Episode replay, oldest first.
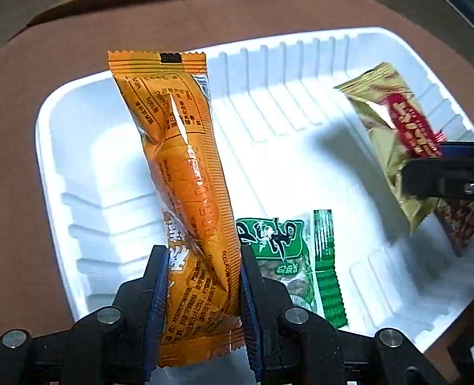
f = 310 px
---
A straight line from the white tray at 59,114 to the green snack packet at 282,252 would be 12.7 cm long.
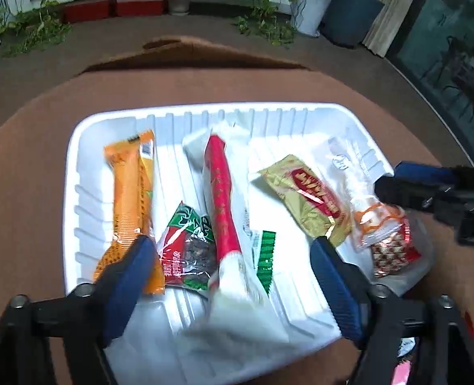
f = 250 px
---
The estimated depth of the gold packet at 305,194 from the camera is 19.4 cm.
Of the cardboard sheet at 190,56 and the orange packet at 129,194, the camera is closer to the orange packet.
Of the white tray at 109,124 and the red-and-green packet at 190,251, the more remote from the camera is the white tray.
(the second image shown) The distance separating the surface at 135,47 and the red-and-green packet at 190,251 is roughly 126.1 cm.
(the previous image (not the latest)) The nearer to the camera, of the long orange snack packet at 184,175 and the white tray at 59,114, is the long orange snack packet.
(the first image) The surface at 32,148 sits 15.5 cm from the camera.
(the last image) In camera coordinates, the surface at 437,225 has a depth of 24.3 cm.
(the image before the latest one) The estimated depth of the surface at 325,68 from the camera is 20.9 cm.
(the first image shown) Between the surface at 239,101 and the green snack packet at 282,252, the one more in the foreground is the green snack packet at 282,252.
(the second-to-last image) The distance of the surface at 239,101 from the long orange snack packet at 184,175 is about 10.5 cm.
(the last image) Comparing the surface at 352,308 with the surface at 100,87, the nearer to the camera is the surface at 352,308.
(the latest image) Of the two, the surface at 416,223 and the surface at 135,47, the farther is the surface at 135,47.
